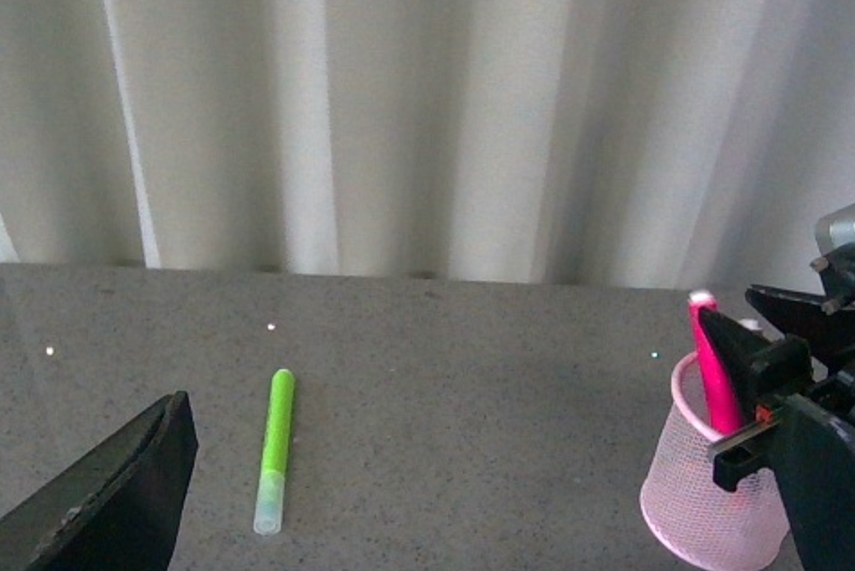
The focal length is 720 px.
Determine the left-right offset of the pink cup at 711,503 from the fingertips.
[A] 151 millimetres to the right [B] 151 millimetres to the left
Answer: [A] 151 millimetres to the right
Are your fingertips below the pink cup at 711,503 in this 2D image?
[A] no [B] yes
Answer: [A] no
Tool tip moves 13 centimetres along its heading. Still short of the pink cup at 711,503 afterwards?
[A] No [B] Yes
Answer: [B] Yes
